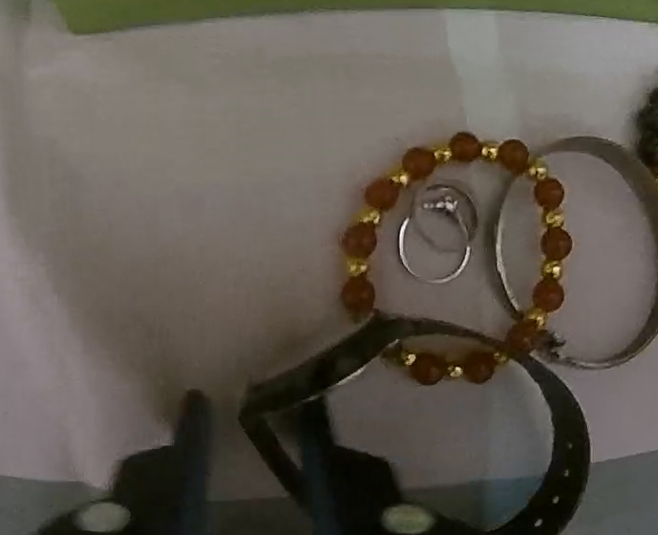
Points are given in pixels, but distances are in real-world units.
The vector from pixel (98,3) to pixel (91,494) has a length of 11.8 centimeters.
Pixel (250,353) is at a depth of 13.3 centimeters.
Pixel (460,17) has a depth from the camera of 15.3 centimeters.
Of pixel (91,494) and pixel (641,464), the lower depth value goes to pixel (91,494).
The camera sees pixel (355,216) at a depth of 14.1 centimeters.
